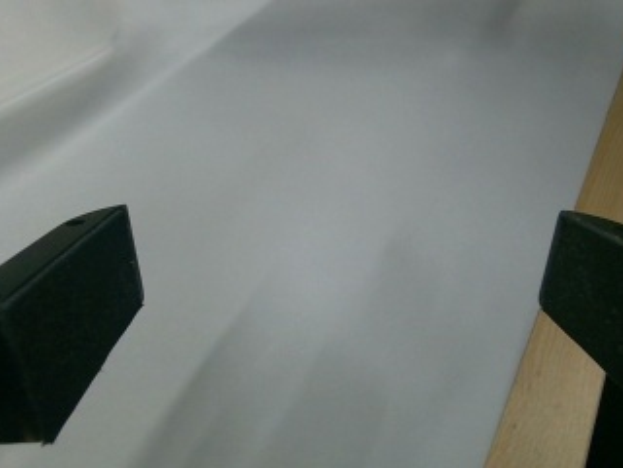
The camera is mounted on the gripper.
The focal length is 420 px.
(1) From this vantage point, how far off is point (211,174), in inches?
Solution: 6.9 in
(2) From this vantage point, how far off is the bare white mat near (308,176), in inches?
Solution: 7.0 in
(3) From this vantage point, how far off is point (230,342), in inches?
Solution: 5.4 in
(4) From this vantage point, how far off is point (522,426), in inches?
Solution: 5.1 in
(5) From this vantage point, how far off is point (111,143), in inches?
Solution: 7.1 in
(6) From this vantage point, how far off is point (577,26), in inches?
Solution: 10.0 in
